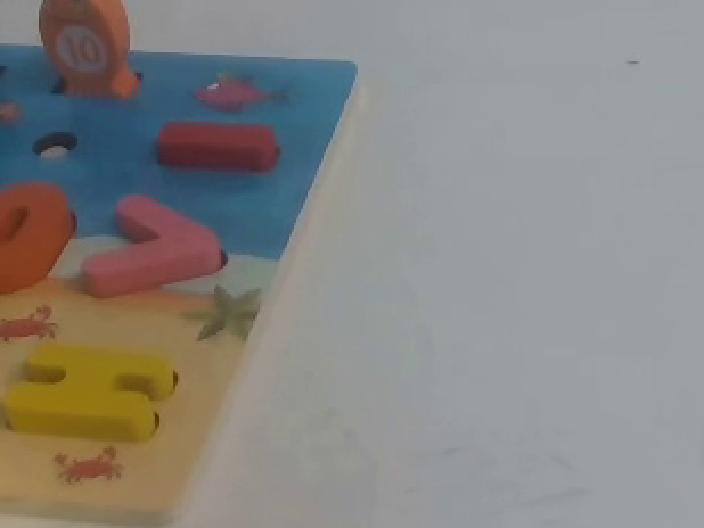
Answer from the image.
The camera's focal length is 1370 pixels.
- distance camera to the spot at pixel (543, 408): 30.7 cm
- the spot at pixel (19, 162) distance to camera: 39.6 cm
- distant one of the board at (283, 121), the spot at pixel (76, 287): the board at (283, 121)
